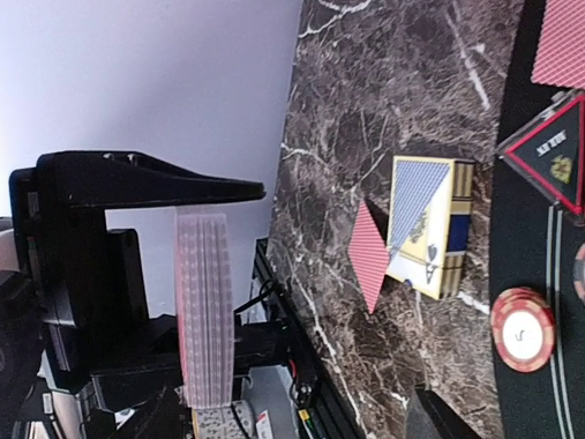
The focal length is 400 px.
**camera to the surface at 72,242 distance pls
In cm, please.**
Somewhere near 14.0 cm.

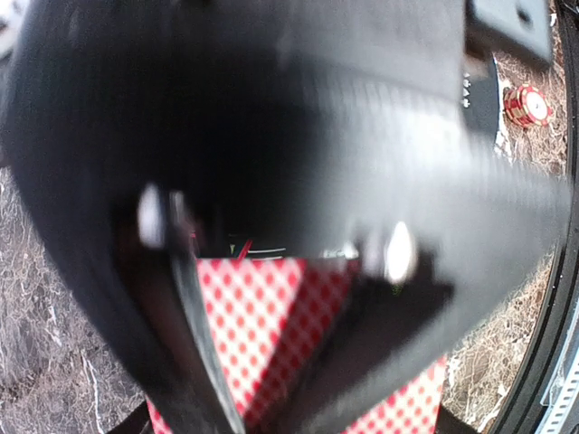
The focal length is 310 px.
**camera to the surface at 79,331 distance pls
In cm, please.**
Somewhere near 25.2 cm.

